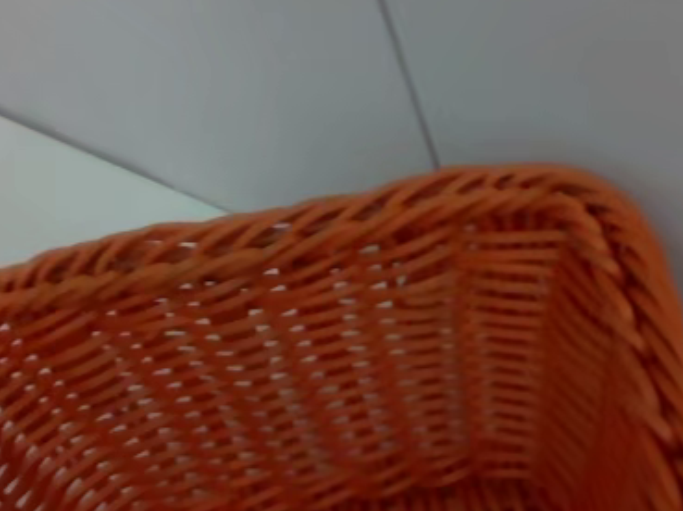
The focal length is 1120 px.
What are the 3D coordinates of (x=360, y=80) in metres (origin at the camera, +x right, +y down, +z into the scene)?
(0.006, -0.053, 0.340)

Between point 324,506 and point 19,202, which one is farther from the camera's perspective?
point 19,202

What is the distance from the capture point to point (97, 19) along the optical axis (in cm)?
43.9

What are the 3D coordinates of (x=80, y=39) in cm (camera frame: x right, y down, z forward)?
(-10.5, -8.7, 46.6)

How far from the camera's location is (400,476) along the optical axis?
35.6 centimetres

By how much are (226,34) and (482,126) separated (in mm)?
107

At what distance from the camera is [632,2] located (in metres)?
0.240

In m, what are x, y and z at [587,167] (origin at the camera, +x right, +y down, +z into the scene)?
(0.065, -0.023, 0.292)

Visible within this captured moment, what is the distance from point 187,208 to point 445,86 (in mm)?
216

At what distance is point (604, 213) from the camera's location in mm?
271

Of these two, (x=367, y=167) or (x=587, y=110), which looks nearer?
(x=587, y=110)

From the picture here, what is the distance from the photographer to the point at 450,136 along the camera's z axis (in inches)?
12.87

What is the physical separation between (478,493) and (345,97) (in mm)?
131

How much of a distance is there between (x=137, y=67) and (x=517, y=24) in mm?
214

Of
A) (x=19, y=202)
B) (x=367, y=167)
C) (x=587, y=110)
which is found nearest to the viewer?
(x=587, y=110)

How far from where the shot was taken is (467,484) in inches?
13.86

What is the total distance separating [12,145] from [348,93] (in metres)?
0.285

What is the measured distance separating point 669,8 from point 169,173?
30.6 centimetres

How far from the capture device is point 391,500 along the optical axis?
14.07 inches

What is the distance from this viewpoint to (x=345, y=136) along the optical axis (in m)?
0.371

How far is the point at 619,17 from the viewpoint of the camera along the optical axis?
9.67 inches

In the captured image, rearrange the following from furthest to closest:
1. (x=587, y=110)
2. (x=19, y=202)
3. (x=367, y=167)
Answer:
(x=19, y=202) > (x=367, y=167) > (x=587, y=110)
